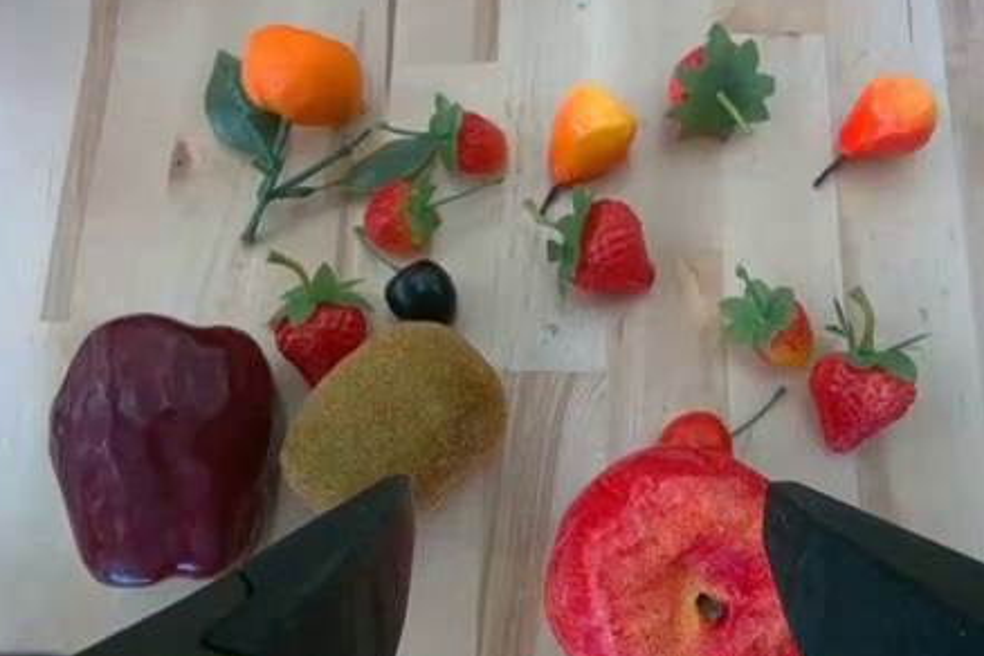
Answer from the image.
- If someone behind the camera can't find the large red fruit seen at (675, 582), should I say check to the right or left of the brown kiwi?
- right
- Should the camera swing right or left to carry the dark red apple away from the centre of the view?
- right
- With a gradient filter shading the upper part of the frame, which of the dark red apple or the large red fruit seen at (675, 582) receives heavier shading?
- the dark red apple
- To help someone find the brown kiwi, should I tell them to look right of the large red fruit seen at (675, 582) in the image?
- no
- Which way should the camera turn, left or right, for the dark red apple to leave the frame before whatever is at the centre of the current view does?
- right
